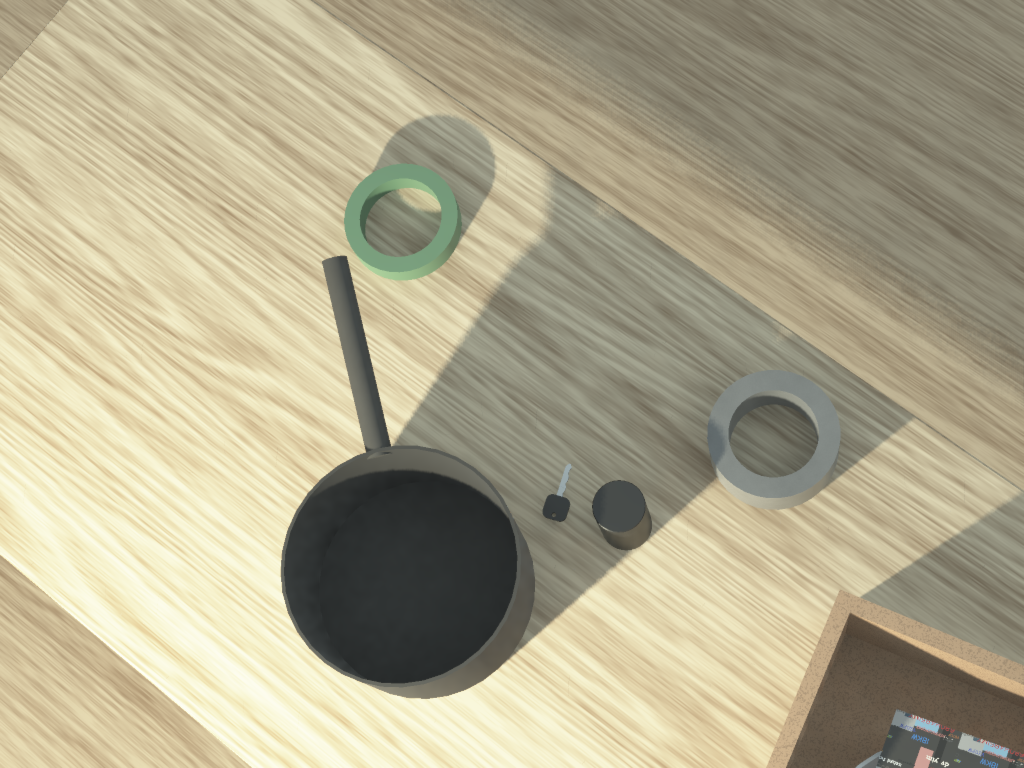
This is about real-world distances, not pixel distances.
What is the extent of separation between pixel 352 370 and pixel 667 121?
1.144m

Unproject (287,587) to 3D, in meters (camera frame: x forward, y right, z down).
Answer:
(1.569, -0.185, 0.168)

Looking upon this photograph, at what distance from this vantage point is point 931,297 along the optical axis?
250.8 centimetres

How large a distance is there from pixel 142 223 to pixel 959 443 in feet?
3.793

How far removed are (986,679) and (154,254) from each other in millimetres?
841

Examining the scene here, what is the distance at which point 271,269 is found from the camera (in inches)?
69.46

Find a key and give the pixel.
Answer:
[558,500]

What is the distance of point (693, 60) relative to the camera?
8.674 ft

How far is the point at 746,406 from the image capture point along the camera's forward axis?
1643 mm

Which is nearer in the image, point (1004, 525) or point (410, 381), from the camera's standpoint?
point (1004, 525)

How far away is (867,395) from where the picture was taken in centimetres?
165.6

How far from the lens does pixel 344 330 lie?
1.596 metres

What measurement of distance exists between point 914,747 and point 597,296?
0.488 meters

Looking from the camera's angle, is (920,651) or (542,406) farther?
(542,406)

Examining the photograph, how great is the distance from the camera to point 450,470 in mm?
1626

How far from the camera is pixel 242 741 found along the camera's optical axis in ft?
5.415

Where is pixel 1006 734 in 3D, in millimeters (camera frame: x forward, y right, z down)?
(1562, 405, 287)

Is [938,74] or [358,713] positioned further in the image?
[938,74]
